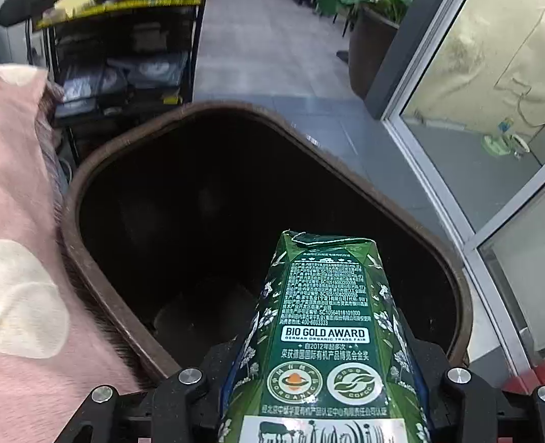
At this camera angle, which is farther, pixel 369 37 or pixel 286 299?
pixel 369 37

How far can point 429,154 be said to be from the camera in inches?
51.85

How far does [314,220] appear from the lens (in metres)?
0.306

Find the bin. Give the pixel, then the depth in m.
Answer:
[447, 274], 0.220 m

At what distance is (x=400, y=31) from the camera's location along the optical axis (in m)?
1.190

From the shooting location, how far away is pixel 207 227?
0.382 metres

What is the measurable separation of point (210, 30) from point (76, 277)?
266.3 cm

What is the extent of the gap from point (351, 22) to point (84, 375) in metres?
2.189

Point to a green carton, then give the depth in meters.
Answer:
(326, 370), 0.071 meters

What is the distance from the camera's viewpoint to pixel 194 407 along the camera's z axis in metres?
0.069

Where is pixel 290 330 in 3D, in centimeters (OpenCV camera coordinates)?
(0.4, 3.1, 8.5)

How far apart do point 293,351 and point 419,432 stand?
39 millimetres

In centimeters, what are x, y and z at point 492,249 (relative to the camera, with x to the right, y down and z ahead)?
(84.4, 10.0, 98.5)

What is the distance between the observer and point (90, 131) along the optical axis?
60.3cm

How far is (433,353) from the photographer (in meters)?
0.079

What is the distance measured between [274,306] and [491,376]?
112.2 cm

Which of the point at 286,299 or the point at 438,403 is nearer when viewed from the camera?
the point at 438,403

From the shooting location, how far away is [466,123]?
1.559m

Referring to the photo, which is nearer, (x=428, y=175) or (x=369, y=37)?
(x=428, y=175)
